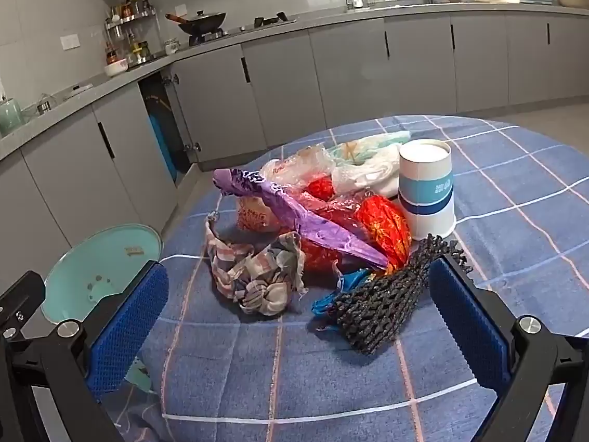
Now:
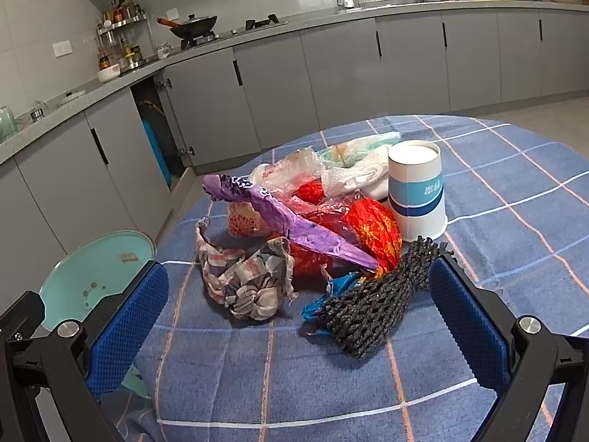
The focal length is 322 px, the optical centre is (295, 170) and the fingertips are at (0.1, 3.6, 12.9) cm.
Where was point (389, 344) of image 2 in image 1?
[398, 341]
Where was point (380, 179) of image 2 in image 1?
[391, 177]
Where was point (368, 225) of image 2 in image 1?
[378, 222]
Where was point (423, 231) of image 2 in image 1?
[433, 229]
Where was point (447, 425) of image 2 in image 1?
[457, 421]
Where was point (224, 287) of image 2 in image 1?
[233, 282]
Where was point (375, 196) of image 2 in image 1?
[384, 194]
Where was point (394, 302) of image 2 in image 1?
[405, 298]
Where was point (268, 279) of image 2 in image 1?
[278, 274]
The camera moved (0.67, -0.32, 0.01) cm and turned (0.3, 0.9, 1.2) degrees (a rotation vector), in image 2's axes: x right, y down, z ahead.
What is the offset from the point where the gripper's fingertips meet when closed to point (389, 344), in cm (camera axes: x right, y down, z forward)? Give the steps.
In image 1: (398, 341)
Lens distortion: too large to triangulate
Depth by eye ≈ 21.0 cm
Right of the camera ≈ 7.1 cm
Down from the camera ≈ 13.1 cm
Offset = (right, down, depth) − fingertips = (7.1, 13.1, 21.0) − (0.1, 3.6, 12.9) = (7.0, 9.5, 8.1) cm
Between the fingers? no
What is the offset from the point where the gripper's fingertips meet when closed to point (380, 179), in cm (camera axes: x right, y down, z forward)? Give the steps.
In image 1: (391, 177)
Lens distortion: small
With the camera's turn undone = (391, 177) rotated by (-0.3, -0.9, -1.2) degrees = (386, 177)
Disparity in x = 386 − 380 = 6 px, too small to triangulate
Depth by eye ≈ 36.6 cm
Right of the camera ≈ 10.0 cm
Down from the camera ≈ 1.0 cm
Offset = (right, down, depth) − fingertips = (10.0, 1.0, 36.6) − (0.1, 3.6, 12.9) = (9.9, -2.6, 23.7) cm
Between the fingers? no
